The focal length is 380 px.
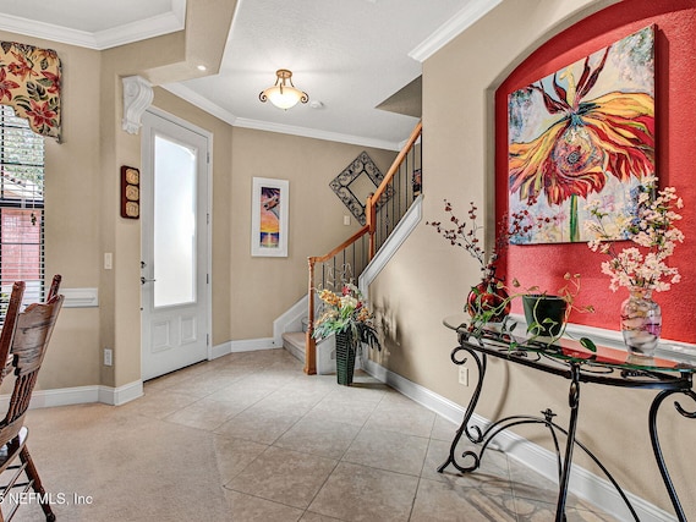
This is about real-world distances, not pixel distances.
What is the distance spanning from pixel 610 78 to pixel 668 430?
148 centimetres

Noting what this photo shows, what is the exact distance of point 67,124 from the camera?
2.81m

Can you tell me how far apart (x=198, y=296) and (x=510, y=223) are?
10.3 feet

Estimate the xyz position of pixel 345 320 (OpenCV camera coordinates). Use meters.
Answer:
(-0.02, 0.53, 3.29)

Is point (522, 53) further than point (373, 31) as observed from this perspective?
No

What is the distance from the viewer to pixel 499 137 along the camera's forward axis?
2.28 metres

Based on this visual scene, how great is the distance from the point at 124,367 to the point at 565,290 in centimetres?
307

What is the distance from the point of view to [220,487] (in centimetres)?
182

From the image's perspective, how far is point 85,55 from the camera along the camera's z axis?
2853 mm

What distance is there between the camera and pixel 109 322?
9.42 ft

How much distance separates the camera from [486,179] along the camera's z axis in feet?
7.51

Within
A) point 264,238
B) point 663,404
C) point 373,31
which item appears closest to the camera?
point 663,404

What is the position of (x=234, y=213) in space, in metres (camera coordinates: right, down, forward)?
(-1.32, -0.55, 4.37)

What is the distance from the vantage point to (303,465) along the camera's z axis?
2008mm

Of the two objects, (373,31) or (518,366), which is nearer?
(518,366)

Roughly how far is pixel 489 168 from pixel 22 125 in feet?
10.8

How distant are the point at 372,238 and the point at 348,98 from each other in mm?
1432

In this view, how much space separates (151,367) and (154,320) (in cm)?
41

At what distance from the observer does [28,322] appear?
4.22ft

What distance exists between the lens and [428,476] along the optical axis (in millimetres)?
1909

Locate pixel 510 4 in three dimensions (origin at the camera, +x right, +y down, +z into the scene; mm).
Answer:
(922, -1456, 2120)

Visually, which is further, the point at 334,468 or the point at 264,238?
the point at 264,238

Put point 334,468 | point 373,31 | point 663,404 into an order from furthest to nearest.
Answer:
point 373,31
point 334,468
point 663,404
